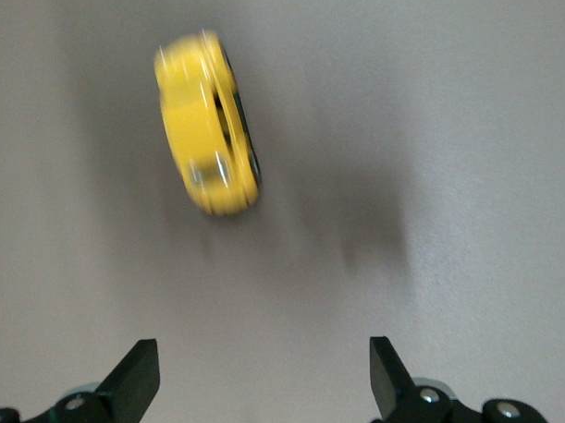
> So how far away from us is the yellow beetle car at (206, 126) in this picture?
~7.6 inches
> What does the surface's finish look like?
Plain gray, slightly grainy
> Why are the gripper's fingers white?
They aren't white; the gripper's fingers are black.
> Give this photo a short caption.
Yellow toy car before a black gripper
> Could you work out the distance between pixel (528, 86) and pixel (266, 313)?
~8.2 inches
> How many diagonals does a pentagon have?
A pentagon has five diagonals.
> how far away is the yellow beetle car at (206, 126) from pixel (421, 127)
~4.9 inches
